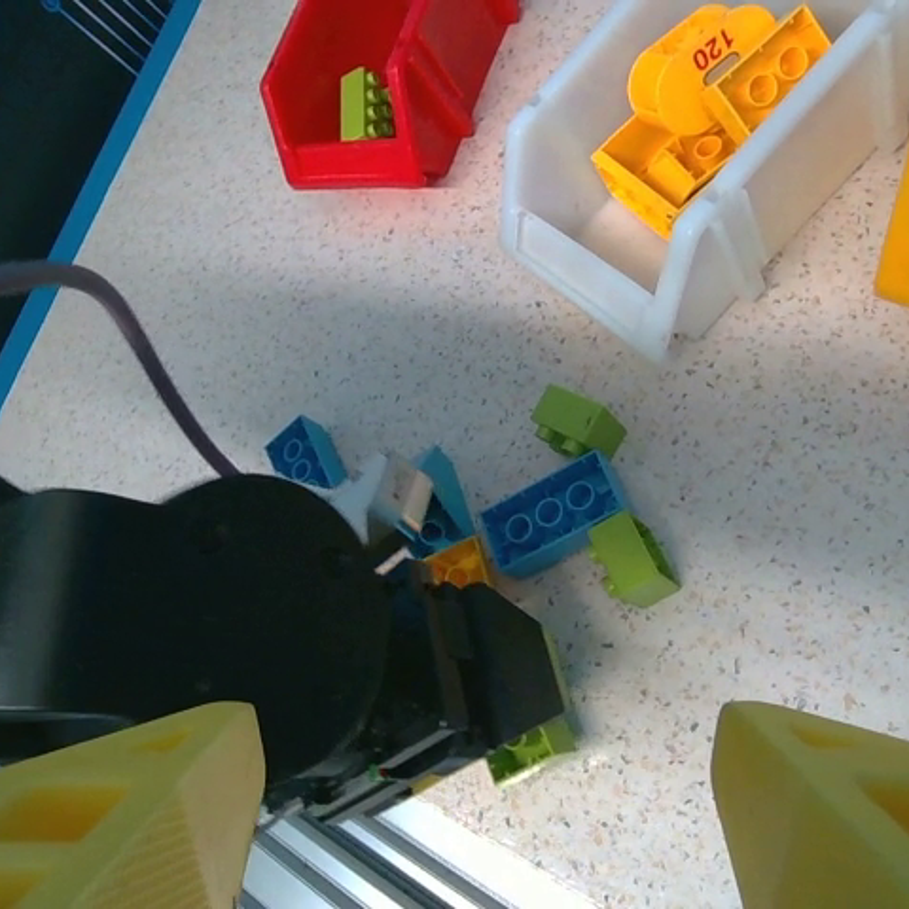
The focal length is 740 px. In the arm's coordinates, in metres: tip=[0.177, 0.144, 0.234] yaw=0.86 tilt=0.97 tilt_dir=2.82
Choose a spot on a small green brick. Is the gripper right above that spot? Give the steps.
Small green brick: at (553, 739)
Going straight down, the gripper lands at: (780, 762)
Error right in the picture: about -0.083 m
Error up in the picture: about 0.010 m
Picture right, in the arm's axes = (cos(yaw), sin(yaw)) = (cos(0.86), sin(0.86)) = (0.652, 0.758)
Picture up, in the arm's axes = (-sin(yaw), cos(yaw)) = (-0.758, 0.652)
Move = error right * picture right + error up * picture up = -0.083 * (0.652, 0.758) + 0.010 * (-0.758, 0.652) = (-0.062, -0.056) m
Goal = tip + move = (0.177, 0.144) + (-0.062, -0.056) = (0.115, 0.088) m
Distance to move = sqrt((-0.062)^2 + (-0.056)^2) = 0.084 m
Lined up (within 0.02 m)? 0.084 >= 0.02, so no
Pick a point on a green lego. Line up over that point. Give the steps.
Green lego: at (574, 425)
Going straight down, the gripper lands at: (780, 762)
Error right in the picture: about -0.059 m
Error up in the picture: about 0.141 m
Picture right, in the arm's axes = (cos(yaw), sin(yaw)) = (cos(0.86), sin(0.86)) = (0.652, 0.758)
Picture up, in the arm's axes = (-sin(yaw), cos(yaw)) = (-0.758, 0.652)
Move = error right * picture right + error up * picture up = -0.059 * (0.652, 0.758) + 0.141 * (-0.758, 0.652) = (-0.145, 0.047) m
Goal = tip + move = (0.177, 0.144) + (-0.145, 0.047) = (0.032, 0.191) m
Distance to move = sqrt((-0.145)^2 + 0.047^2) = 0.152 m
Lined up to begin with (within 0.02 m)? 0.152 >= 0.02, so no
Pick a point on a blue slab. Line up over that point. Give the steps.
Blue slab: at (536, 529)
Going straight down, the gripper lands at: (780, 762)
Error right in the picture: about -0.086 m
Error up in the picture: about 0.100 m
Picture right, in the arm's axes = (cos(yaw), sin(yaw)) = (cos(0.86), sin(0.86)) = (0.652, 0.758)
Picture up, in the arm's axes = (-sin(yaw), cos(yaw)) = (-0.758, 0.652)
Move = error right * picture right + error up * picture up = -0.086 * (0.652, 0.758) + 0.100 * (-0.758, 0.652) = (-0.132, 0.000) m
Goal = tip + move = (0.177, 0.144) + (-0.132, 0.000) = (0.045, 0.144) m
Distance to move = sqrt((-0.132)^2 + 0.000^2) = 0.132 m
Lined up to begin with (within 0.02 m)? 0.132 >= 0.02, so no
